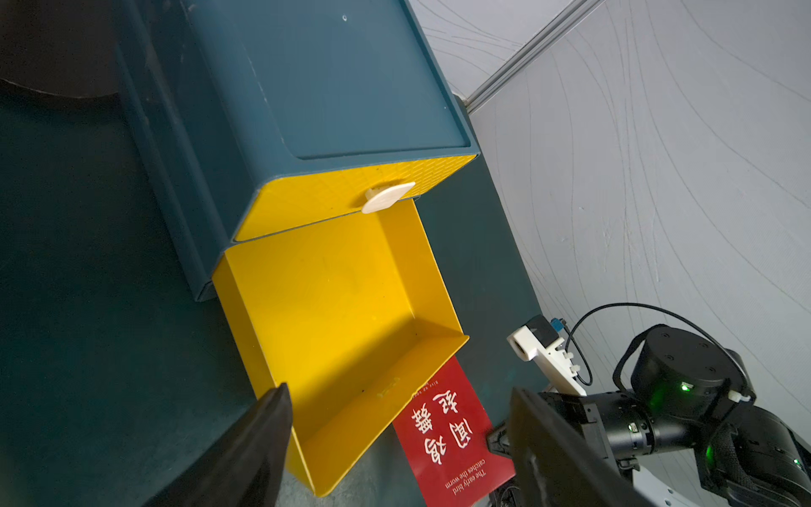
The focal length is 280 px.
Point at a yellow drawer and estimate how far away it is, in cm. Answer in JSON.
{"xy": [336, 301], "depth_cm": 27.4}
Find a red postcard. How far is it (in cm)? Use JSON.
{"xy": [443, 426], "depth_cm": 30.4}
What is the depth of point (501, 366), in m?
0.522
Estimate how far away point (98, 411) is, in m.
0.206
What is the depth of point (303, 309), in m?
0.250
